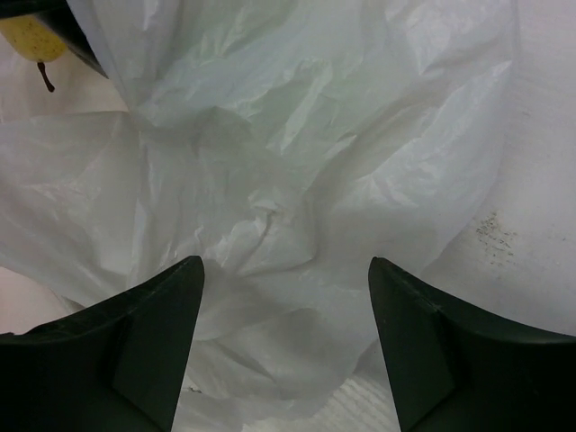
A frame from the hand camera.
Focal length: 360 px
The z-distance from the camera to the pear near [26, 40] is 22.3 cm.
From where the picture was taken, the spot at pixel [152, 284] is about 10.8 cm away.
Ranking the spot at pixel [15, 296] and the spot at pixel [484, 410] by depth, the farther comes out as the spot at pixel [15, 296].
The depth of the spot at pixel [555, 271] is 14.8 cm.
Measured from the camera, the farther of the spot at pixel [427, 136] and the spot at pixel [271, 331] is the spot at pixel [271, 331].
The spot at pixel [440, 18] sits 16.2 cm from the camera.
